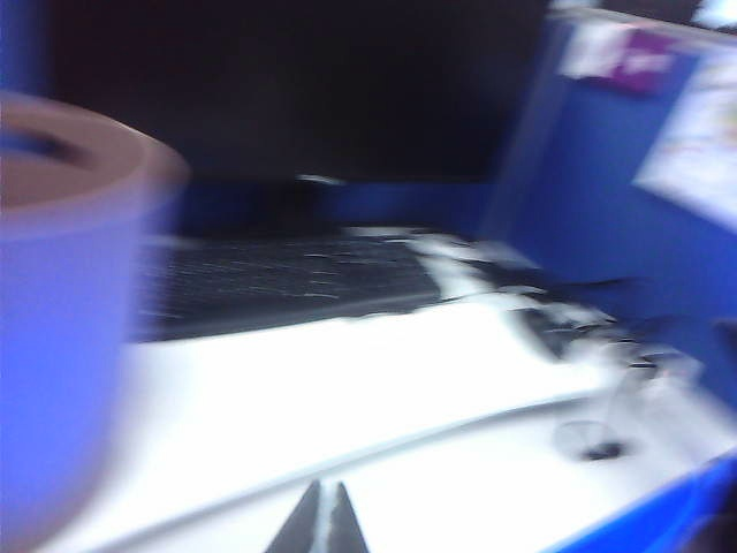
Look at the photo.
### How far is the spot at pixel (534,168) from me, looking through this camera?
Its depth is about 103.2 cm.

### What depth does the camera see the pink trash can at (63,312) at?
Maybe 25.1 cm.

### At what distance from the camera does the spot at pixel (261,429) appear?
47.8 cm.

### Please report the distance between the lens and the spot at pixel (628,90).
That's 85.3 cm.

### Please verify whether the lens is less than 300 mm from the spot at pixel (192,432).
No

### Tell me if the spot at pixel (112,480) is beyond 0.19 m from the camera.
Yes

